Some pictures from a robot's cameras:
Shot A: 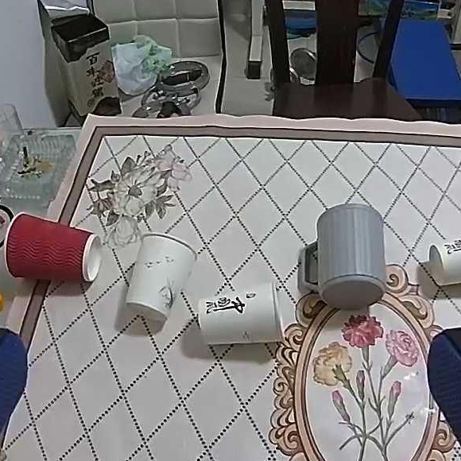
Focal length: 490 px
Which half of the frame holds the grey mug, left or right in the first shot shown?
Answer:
right
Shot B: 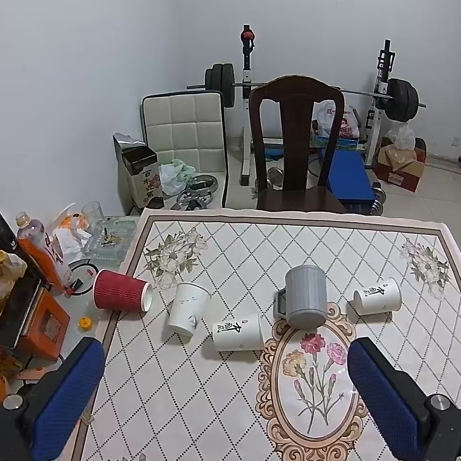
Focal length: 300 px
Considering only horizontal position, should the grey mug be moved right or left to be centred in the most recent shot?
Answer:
left
